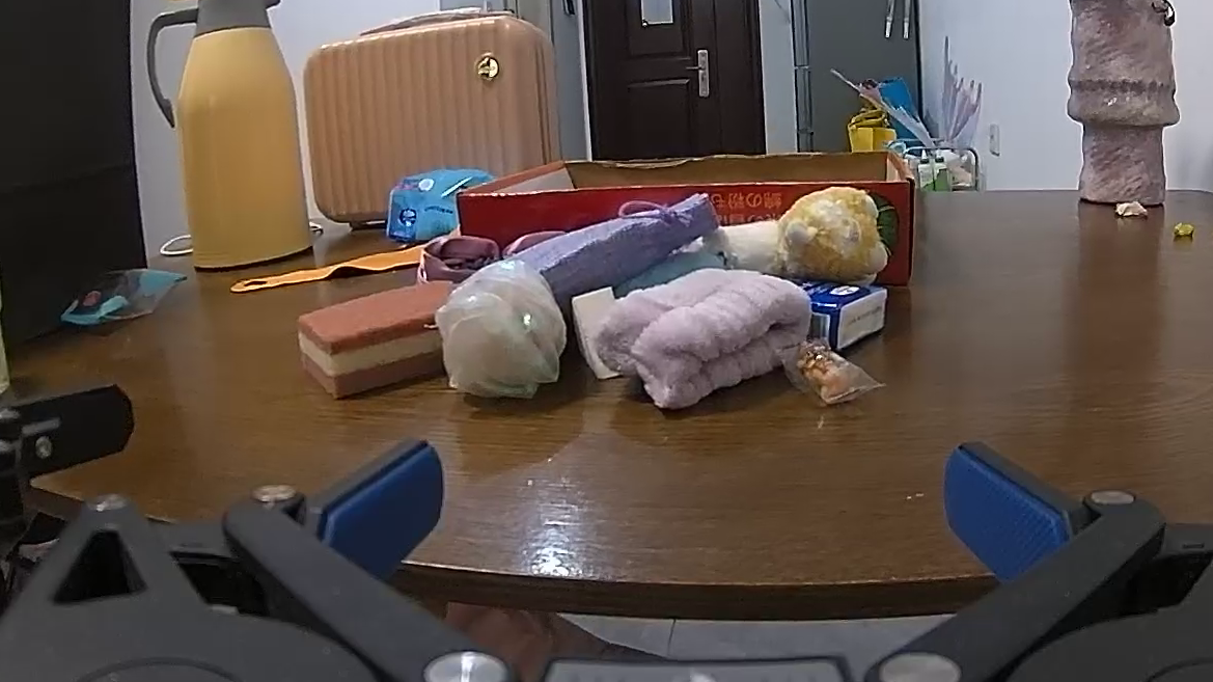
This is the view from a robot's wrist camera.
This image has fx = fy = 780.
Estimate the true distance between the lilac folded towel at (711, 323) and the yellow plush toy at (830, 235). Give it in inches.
4.3
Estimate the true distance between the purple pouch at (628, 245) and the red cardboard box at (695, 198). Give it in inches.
2.0
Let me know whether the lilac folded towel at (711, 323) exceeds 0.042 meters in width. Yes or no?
yes
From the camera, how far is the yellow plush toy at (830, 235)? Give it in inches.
16.2
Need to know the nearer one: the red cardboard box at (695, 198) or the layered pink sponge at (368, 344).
layered pink sponge
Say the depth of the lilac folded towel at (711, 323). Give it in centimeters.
33.2
